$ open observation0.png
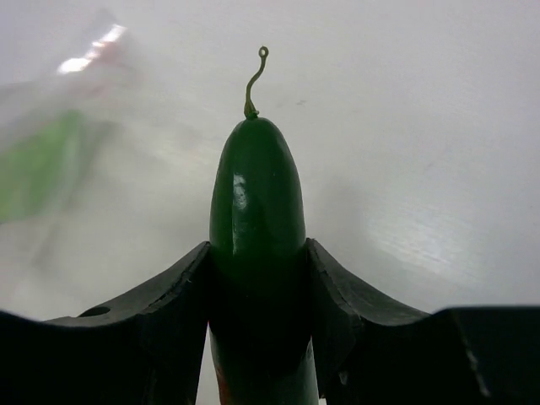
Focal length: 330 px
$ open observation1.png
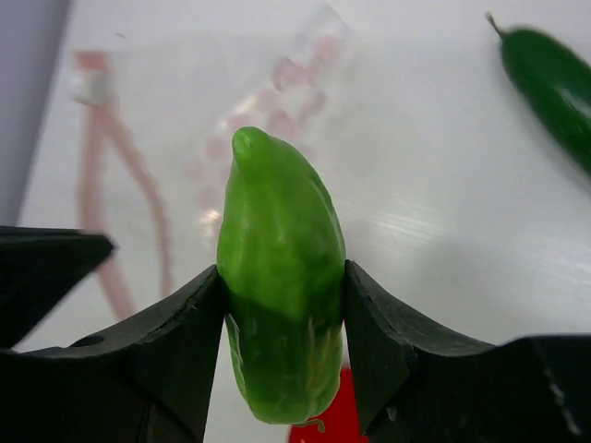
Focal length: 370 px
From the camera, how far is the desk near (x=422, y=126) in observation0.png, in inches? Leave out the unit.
9.4
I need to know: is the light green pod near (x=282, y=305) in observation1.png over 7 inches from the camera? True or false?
False.
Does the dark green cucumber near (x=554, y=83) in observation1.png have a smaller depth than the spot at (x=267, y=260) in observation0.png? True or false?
False.
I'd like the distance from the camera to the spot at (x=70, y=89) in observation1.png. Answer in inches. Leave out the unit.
22.5
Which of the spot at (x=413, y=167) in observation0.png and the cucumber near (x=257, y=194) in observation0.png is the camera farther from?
spot at (x=413, y=167) in observation0.png
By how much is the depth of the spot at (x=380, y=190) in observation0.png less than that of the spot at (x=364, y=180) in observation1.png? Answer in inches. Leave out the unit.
3.1
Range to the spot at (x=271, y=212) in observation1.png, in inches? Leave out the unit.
4.5
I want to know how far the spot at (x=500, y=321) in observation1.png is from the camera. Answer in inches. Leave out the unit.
10.3
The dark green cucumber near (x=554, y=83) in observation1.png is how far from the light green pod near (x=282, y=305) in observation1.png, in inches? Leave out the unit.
9.1
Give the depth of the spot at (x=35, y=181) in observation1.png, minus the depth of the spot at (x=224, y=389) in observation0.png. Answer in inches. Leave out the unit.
18.6
